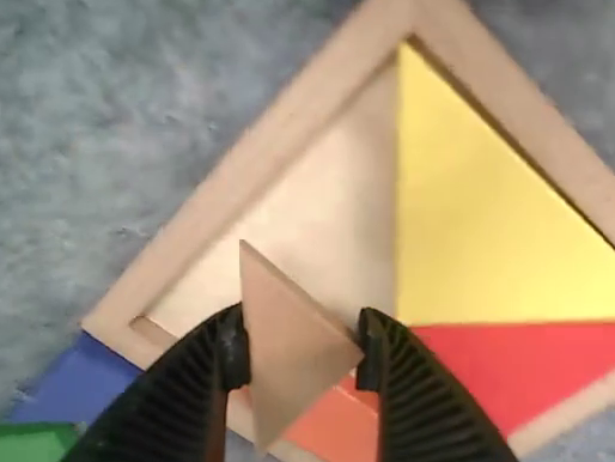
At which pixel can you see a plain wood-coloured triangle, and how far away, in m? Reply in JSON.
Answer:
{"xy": [286, 360], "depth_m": 0.122}

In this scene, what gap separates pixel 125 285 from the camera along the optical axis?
144mm

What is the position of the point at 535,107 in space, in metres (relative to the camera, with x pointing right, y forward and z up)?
(0.051, 0.121, 0.028)

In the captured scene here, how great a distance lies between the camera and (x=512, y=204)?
13.1cm

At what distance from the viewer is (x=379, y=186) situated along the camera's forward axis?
0.136m

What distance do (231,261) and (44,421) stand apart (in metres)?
0.082

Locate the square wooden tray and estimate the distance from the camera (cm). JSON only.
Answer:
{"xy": [281, 132], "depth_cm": 12.3}

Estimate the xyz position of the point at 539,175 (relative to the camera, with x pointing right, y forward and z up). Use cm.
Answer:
(5.5, 13.0, 1.3)

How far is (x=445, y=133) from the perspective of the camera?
12.2cm

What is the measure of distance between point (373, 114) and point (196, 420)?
0.253 ft

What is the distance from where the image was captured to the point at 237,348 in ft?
0.367

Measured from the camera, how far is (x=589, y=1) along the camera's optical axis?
0.116 m

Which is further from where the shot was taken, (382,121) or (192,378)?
(382,121)

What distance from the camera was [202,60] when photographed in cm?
12.2

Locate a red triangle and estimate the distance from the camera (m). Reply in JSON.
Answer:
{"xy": [531, 365], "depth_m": 0.157}

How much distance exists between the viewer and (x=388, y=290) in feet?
0.495

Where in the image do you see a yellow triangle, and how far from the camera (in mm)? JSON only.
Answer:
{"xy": [495, 217], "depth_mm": 133}

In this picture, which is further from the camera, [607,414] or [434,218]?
[607,414]

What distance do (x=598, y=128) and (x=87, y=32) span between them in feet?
0.392

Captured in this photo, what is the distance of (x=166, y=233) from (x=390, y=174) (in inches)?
2.27

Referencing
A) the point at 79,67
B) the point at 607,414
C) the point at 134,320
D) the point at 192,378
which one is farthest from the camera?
the point at 607,414
